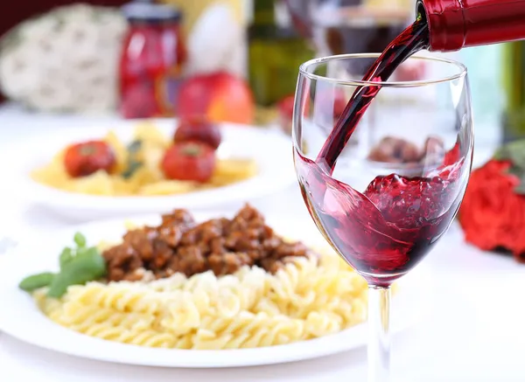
who is bigger, the second white plate @ x=108, y=208 or the red apple?
Answer:
the second white plate
What's the overall length of the cherry tomato @ x=189, y=162?
Answer:
around 4.6 centimeters
I want to know how far the second white plate @ x=108, y=208 is from the camera.
Answer:
around 101.1 centimeters
Report the depth value at the cherry tomato @ x=189, y=162.
Answer:
around 109.7 centimeters
